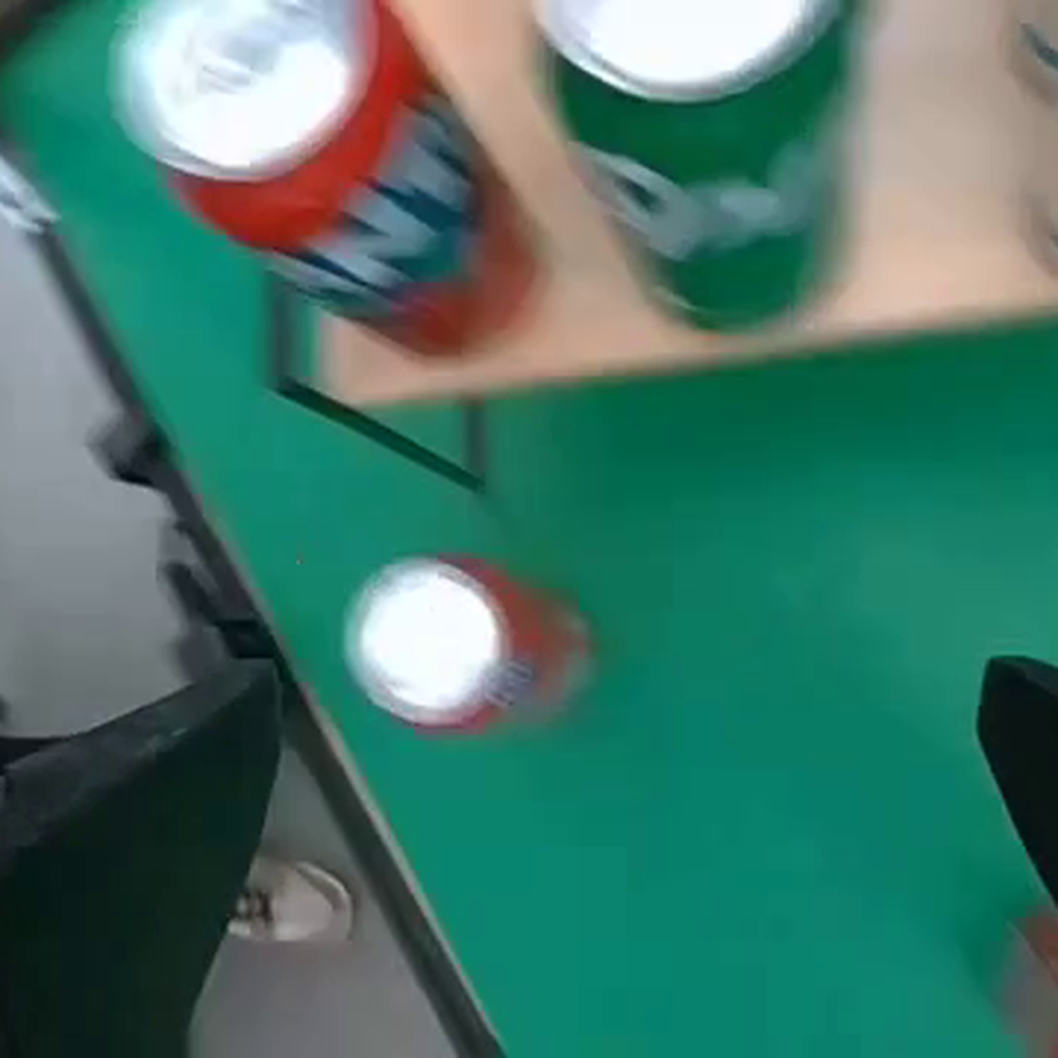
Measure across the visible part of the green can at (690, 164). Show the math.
Real size ≈ 5.6 cm
Opposite edges: (583, 164), (839, 164)
Apparent size = 839 - 583 = 256 px
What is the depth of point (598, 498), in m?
0.448
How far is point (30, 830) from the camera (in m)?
0.065
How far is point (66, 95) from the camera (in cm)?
57.3
